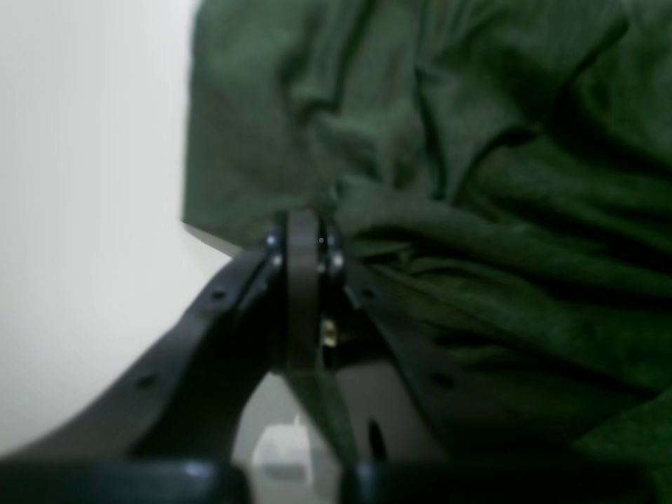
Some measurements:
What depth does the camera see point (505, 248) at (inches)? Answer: 6.8
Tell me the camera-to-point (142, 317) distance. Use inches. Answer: 7.0
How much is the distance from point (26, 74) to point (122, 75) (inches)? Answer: 2.4
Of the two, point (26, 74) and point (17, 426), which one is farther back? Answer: point (26, 74)
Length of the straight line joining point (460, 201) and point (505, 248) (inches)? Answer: 1.3
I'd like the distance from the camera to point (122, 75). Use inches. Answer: 8.3
